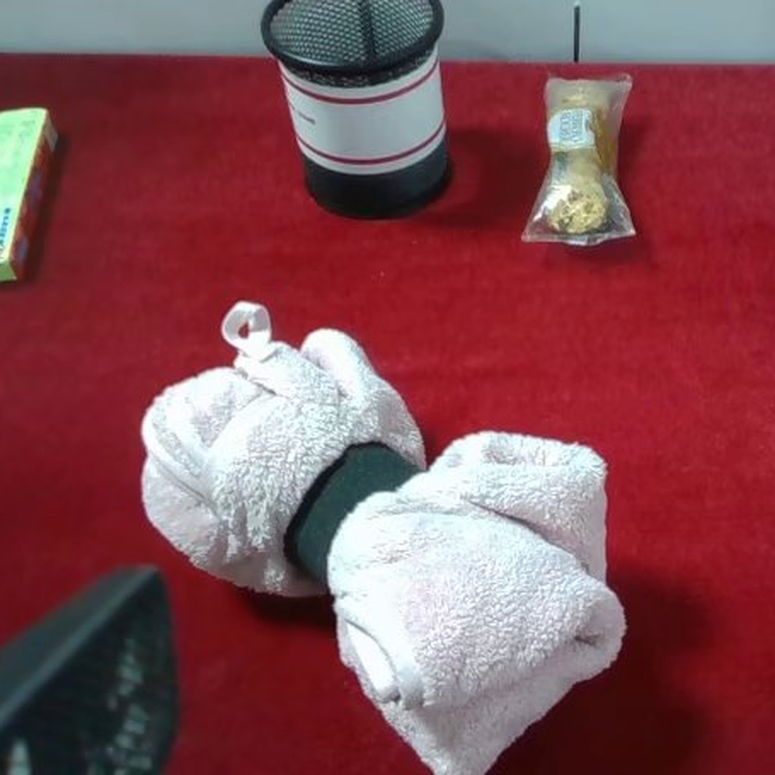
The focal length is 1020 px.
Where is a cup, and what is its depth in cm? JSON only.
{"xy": [351, 38], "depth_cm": 52.4}
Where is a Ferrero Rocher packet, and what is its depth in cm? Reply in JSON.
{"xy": [581, 208], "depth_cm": 51.8}
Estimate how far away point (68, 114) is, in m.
0.628
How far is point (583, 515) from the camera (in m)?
0.348
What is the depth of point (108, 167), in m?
0.594
